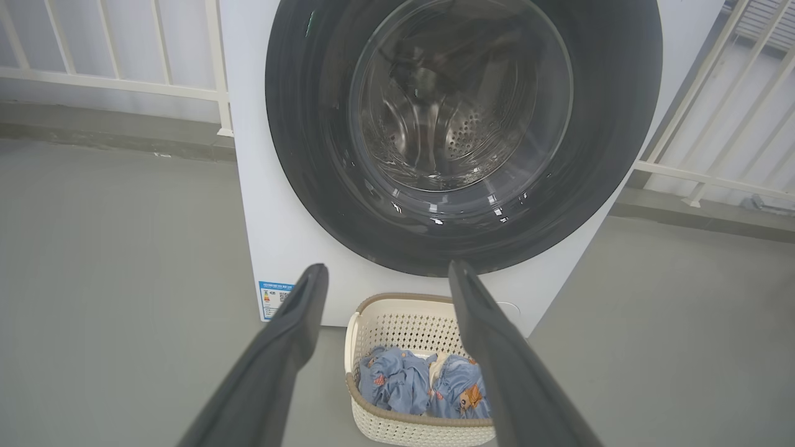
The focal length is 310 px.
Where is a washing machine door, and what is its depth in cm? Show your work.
Pixel: (297, 123)
Edges: (272, 138), (644, 138)
Apparent size = 644 - 272 = 372 px
Real size: about 46.7 cm
Depth = focal length * real size / apparent size = 310 * 46.7 / 372 = 38.9 cm
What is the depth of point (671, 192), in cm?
156.2
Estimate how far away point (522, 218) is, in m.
0.464
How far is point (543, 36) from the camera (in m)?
0.356
